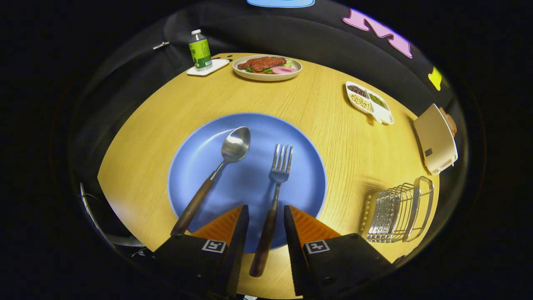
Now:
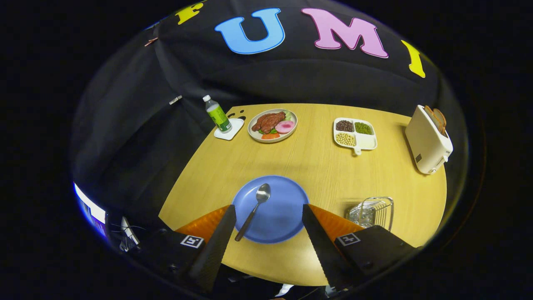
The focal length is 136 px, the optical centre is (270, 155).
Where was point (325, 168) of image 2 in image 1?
[338, 125]
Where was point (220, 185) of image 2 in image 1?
[169, 127]
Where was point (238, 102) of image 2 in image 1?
[229, 50]
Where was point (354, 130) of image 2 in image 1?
[368, 98]
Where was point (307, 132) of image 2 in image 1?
[312, 82]
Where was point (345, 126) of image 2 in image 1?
[358, 91]
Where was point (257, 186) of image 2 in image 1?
[229, 130]
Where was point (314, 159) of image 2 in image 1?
[322, 111]
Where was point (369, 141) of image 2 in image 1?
[385, 114]
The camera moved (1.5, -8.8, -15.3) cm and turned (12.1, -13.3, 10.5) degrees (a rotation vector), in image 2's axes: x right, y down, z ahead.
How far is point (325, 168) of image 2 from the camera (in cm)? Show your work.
In image 1: (338, 125)
Lens distortion: too large to triangulate
Depth by eye ≈ 36.2 cm
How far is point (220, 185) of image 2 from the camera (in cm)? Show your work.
In image 1: (169, 127)
Lens distortion: too large to triangulate
Depth by eye ≈ 39.9 cm
